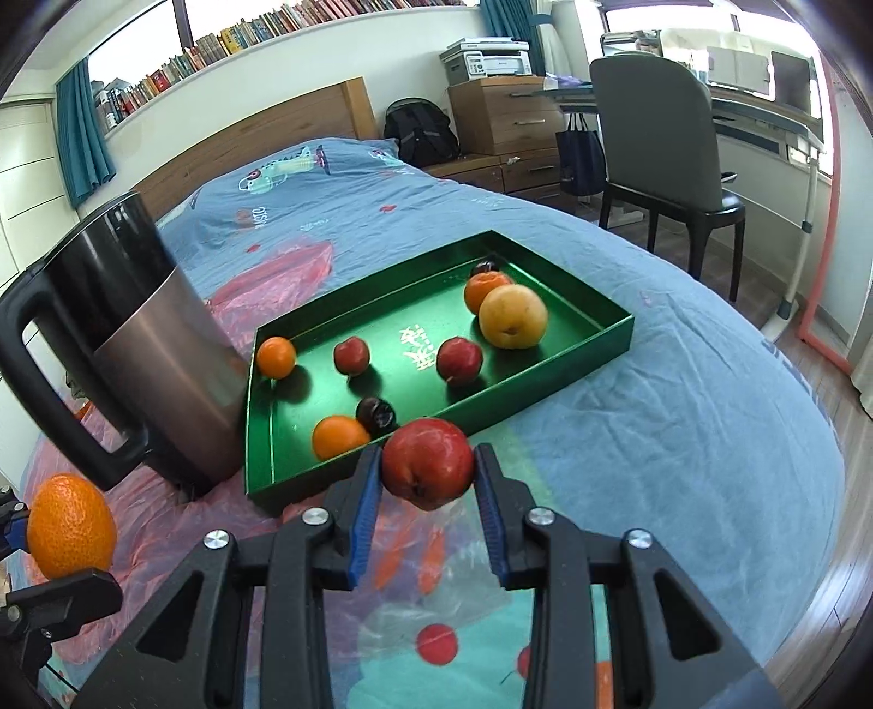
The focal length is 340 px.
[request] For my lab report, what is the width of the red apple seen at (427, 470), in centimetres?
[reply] 3.0 centimetres.
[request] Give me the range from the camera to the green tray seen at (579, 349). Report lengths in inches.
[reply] 8.2 inches.
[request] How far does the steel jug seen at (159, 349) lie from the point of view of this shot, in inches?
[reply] 7.0 inches.
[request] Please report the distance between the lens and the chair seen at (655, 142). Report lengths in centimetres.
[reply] 60.8 centimetres.
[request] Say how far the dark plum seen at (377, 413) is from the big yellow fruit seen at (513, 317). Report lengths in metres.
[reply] 0.118 metres.
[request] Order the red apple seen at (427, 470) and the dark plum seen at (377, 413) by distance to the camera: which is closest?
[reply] The red apple.
